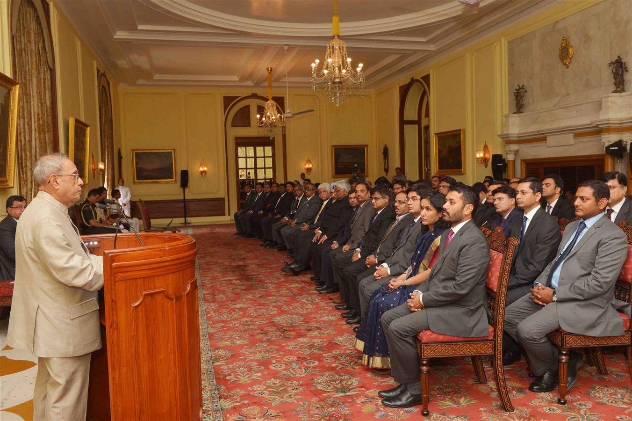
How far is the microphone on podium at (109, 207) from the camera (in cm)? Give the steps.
Endpoints: (98, 203), (144, 245)
Actual size ≈ 32.0 cm
Size in the image = √((144 - 98)² + (245 - 203)²) = 62 px
Focal length ≈ 500 px
Distance from the camera = focal length × actual size / size in the image = 500 × 32.0 / 62 = 258.1 cm
